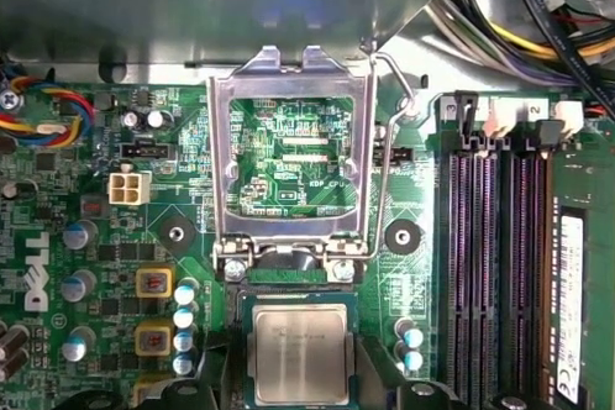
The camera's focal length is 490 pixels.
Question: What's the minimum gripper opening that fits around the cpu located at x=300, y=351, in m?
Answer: 0.029 m wide.

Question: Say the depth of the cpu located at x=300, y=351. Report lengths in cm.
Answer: 15.5 cm or so.

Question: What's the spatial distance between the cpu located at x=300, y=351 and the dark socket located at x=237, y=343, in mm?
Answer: Straight line: 20 mm.

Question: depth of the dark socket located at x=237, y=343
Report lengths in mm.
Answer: It's roughly 155 mm from the lens.

